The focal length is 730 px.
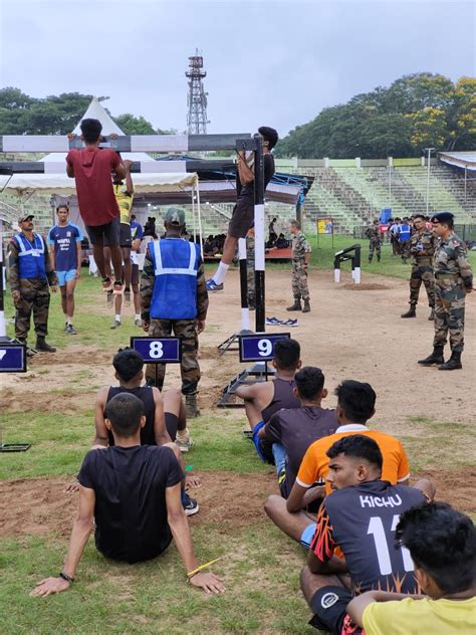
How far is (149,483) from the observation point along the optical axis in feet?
13.2

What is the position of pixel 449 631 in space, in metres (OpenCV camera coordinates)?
(0.67, 0.99, 2.29)

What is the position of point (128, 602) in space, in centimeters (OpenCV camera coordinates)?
(-58, 151, 385)

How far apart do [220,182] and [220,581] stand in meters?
23.8

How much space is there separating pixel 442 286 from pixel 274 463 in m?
4.80

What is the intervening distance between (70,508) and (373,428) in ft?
10.6

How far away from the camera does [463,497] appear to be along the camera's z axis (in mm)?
5254

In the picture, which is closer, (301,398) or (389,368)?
(301,398)

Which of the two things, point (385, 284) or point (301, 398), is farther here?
point (385, 284)

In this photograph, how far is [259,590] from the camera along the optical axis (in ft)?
13.1

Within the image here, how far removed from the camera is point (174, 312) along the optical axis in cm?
694

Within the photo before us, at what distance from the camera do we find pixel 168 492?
159 inches

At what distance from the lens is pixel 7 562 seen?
4348 mm

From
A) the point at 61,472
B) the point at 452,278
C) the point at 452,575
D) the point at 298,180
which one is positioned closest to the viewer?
the point at 452,575

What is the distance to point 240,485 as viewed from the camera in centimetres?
562

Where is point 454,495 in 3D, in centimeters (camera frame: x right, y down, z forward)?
(158, 130, 529)

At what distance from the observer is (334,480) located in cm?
348

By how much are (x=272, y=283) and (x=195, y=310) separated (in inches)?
626

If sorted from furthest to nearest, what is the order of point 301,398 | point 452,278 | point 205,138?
1. point 452,278
2. point 205,138
3. point 301,398

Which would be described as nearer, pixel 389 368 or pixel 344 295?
pixel 389 368

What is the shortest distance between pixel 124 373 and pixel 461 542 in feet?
9.97

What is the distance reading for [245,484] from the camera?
566 cm

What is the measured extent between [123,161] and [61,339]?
6025mm
